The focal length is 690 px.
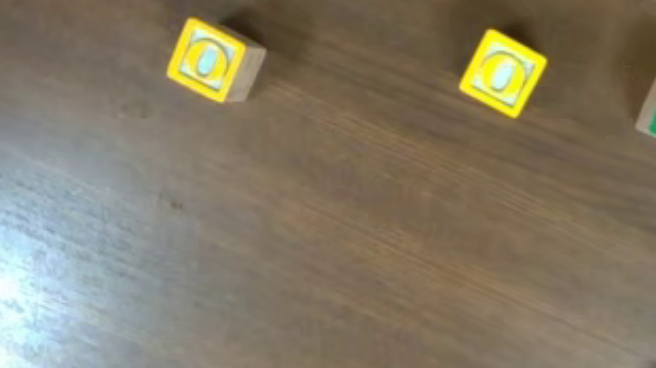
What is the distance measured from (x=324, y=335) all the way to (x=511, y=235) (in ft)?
0.38

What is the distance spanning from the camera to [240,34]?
35.0 centimetres

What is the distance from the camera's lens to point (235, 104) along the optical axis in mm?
370

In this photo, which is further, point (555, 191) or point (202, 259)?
point (202, 259)

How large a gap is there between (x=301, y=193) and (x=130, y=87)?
0.10 metres

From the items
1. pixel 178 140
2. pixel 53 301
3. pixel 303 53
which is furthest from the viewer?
pixel 53 301

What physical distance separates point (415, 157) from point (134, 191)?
15.4 centimetres

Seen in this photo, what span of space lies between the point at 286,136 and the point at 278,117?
11 millimetres

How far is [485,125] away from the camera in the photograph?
1.114 feet

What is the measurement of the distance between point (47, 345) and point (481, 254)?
256 millimetres

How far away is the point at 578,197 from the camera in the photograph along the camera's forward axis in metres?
0.33

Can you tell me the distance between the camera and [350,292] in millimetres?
369

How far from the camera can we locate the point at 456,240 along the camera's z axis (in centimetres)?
35.1

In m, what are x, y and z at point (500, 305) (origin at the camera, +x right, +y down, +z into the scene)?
(0.091, 0.064, 0.350)

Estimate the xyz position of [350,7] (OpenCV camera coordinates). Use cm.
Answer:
(1.2, -8.7, 34.9)

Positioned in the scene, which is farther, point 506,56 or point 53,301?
point 53,301

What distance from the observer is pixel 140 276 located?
0.40 meters

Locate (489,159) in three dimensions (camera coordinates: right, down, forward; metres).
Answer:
(0.082, -0.012, 0.341)

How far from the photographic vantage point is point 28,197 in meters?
0.41

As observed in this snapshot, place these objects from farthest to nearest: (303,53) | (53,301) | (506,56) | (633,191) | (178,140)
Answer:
(53,301) > (178,140) > (303,53) > (633,191) > (506,56)

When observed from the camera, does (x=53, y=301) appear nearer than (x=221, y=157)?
No

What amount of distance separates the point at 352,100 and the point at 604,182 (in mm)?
134

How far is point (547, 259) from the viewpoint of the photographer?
0.34 metres
